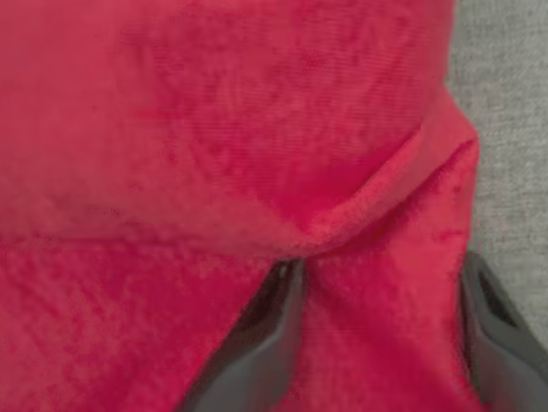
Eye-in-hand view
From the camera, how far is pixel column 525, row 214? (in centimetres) 8.6 cm
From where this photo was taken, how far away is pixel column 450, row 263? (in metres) 0.086 m
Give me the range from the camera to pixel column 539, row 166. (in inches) 3.4 in
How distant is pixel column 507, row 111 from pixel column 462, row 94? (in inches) 0.4 in
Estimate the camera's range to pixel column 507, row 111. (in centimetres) 9.2 cm
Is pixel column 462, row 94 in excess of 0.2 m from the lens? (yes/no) No
